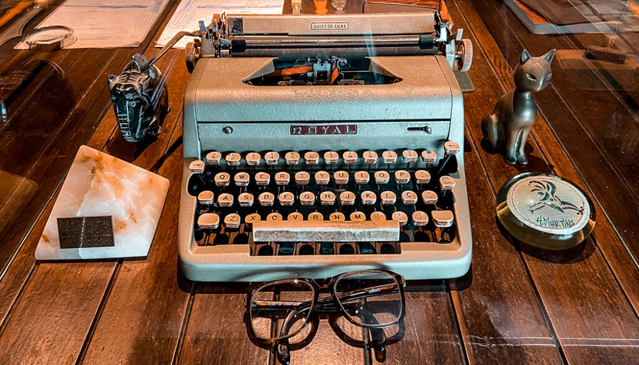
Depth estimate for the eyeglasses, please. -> around 21.2 inches
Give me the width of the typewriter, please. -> around 10.7 inches
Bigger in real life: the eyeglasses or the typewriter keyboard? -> the typewriter keyboard
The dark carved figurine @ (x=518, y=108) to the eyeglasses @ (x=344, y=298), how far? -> around 10.6 inches
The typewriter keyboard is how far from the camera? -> around 22.1 inches
